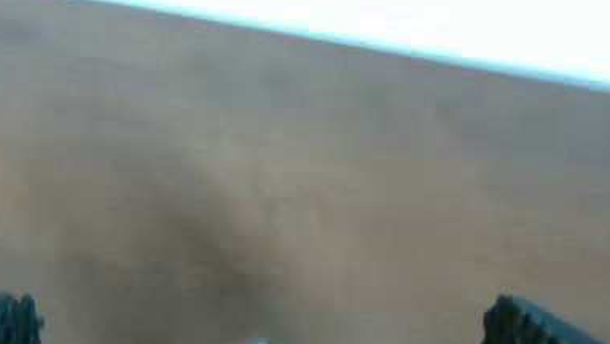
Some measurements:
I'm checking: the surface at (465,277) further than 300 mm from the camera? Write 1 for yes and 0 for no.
1
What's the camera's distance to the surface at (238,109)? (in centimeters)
roughly 50.7 cm
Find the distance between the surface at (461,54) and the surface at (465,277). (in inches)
roughly 13.5 in
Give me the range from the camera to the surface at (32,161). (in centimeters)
roughly 41.6 cm
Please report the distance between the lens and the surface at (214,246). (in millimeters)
roughly 414 mm
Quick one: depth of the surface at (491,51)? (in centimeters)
roughly 69.4 cm
